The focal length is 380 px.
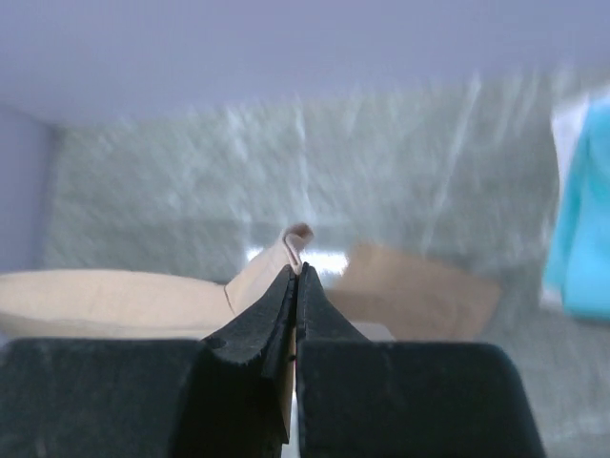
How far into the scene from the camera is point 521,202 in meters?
0.425

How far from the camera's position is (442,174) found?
0.463 metres

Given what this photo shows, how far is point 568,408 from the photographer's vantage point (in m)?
0.382

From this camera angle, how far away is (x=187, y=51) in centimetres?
45.4

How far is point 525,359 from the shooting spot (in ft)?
1.319

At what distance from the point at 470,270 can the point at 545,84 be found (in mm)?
234

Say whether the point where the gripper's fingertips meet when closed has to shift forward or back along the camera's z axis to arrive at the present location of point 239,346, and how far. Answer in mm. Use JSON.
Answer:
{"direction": "back", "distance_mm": 78}

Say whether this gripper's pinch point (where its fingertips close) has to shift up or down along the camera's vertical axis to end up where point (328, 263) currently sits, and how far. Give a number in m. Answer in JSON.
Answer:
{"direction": "down", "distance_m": 0.031}

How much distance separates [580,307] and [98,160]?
2.557ft

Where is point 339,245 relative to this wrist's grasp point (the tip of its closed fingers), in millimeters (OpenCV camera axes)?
(42, 6, 352)

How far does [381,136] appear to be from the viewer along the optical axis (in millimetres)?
500

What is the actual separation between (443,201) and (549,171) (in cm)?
11.8

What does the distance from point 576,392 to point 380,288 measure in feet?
0.743

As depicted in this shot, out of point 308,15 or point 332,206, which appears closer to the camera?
point 308,15

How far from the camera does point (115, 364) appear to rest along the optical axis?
0.107ft

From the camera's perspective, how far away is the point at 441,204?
0.458 metres

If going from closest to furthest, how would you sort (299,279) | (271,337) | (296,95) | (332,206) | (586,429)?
1. (271,337)
2. (299,279)
3. (586,429)
4. (332,206)
5. (296,95)

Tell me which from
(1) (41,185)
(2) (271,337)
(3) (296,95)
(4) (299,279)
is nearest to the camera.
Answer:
(2) (271,337)

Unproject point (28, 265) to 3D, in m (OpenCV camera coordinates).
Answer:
(-0.570, 0.077, 0.743)

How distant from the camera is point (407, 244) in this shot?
467mm

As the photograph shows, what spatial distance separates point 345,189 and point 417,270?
0.143m

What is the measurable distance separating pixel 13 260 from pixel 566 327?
0.914 m

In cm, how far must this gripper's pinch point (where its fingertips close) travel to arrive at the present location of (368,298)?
34.4

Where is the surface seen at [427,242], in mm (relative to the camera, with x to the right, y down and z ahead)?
(141, 19, 459)

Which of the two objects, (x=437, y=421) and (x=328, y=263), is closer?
(x=437, y=421)

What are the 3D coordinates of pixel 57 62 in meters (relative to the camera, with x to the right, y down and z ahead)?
(-0.349, -0.225, 0.508)

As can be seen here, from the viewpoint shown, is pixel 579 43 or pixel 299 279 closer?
pixel 299 279
